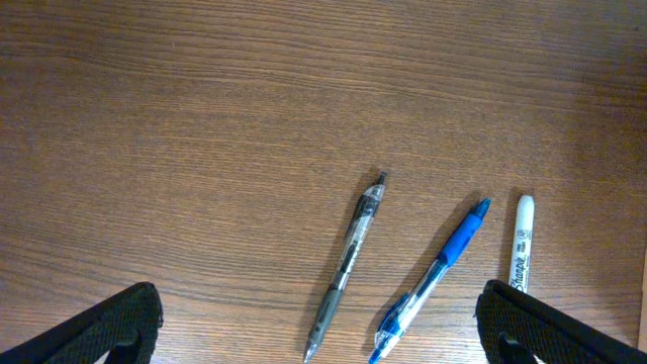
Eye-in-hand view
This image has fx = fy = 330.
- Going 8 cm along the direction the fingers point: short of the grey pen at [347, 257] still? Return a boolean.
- true
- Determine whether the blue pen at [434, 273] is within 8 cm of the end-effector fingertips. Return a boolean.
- false
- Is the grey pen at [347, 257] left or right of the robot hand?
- It's right for the grey pen at [347, 257].
